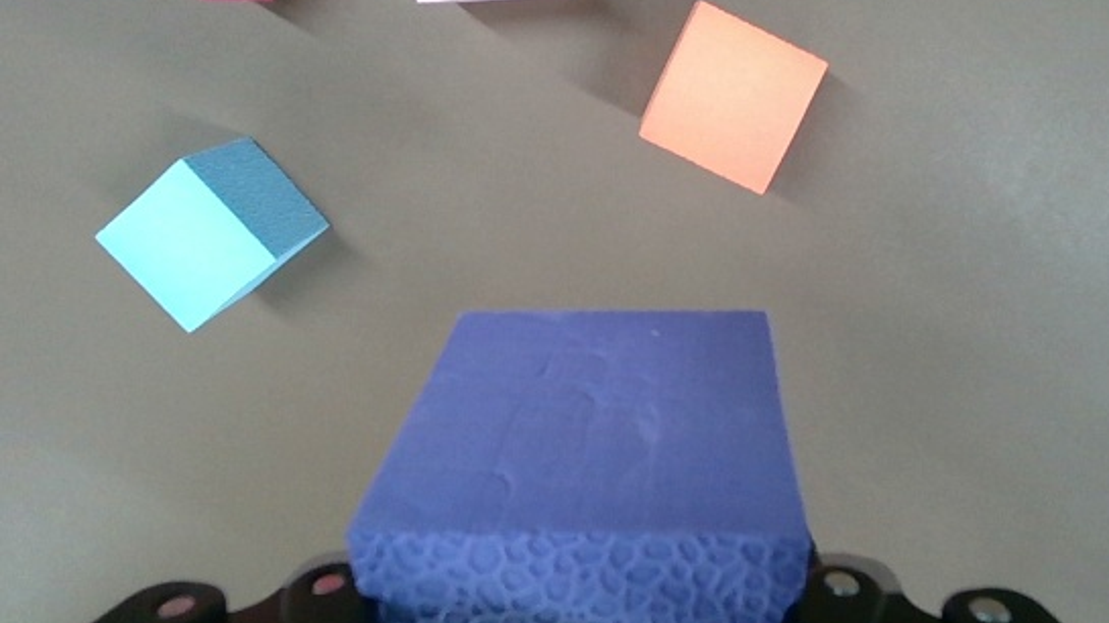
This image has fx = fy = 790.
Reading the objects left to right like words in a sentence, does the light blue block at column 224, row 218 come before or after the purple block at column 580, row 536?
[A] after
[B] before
B
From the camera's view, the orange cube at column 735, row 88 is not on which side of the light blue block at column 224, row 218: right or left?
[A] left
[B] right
A
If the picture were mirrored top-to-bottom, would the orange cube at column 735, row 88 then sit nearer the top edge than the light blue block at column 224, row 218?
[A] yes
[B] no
B
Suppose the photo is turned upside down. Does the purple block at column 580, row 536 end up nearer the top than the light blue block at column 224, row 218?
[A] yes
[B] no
A
